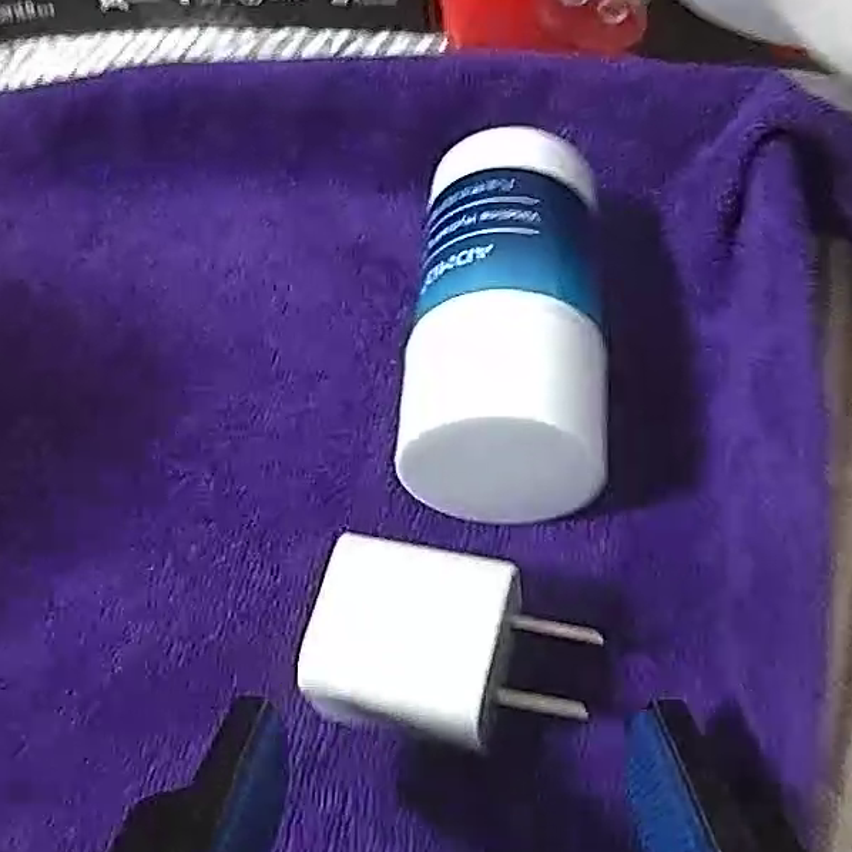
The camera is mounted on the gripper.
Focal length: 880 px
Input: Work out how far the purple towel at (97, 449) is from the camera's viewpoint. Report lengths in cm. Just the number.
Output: 18.2
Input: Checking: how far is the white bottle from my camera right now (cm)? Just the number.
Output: 13.7
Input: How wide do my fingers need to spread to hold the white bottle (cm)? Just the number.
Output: 3.2
